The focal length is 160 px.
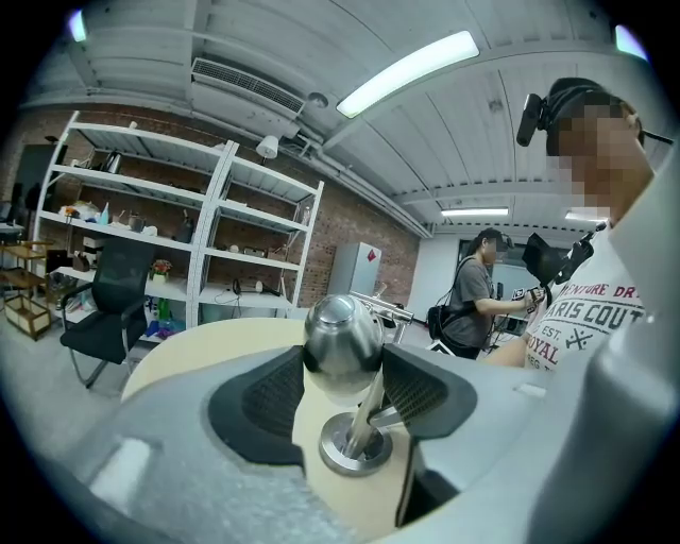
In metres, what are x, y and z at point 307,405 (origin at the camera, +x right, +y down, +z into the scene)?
(-0.085, 0.342, 0.329)

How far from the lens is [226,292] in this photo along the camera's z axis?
1.360m

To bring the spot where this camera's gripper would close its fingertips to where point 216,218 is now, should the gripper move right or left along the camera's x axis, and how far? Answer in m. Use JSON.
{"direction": "left", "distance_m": 1.371}

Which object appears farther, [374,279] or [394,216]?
[394,216]

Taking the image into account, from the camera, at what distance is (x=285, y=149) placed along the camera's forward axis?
5.665 ft

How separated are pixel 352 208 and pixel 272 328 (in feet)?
8.210

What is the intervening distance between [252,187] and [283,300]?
138.1cm

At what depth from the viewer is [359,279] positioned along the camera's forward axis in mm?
2219

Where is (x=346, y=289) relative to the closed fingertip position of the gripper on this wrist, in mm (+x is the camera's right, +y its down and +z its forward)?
(68, 215, 2076)

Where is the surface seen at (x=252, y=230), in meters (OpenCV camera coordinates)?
(-1.073, -0.483, 1.757)

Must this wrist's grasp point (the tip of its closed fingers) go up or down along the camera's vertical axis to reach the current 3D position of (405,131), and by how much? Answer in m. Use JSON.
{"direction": "up", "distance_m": 1.695}

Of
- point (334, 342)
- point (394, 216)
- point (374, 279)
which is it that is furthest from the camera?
point (394, 216)

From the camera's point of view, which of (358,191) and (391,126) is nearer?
(391,126)

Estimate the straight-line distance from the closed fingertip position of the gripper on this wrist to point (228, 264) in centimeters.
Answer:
201.3

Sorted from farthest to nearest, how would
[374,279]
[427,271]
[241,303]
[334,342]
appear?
1. [427,271]
2. [374,279]
3. [241,303]
4. [334,342]

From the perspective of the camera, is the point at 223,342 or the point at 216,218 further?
the point at 216,218

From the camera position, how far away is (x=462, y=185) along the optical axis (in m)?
2.061

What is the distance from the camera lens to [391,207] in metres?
2.966

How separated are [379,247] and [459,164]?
208.3 centimetres

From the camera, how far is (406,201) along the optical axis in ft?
9.439

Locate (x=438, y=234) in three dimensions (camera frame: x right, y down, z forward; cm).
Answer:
(279.1, -103.3, 415.3)

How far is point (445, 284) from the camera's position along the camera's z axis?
385.4 centimetres

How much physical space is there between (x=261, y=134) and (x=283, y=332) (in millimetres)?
2226

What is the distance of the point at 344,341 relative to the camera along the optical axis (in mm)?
86

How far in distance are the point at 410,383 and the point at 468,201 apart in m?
3.624

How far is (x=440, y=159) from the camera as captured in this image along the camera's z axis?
1732mm

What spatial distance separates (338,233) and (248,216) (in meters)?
1.461
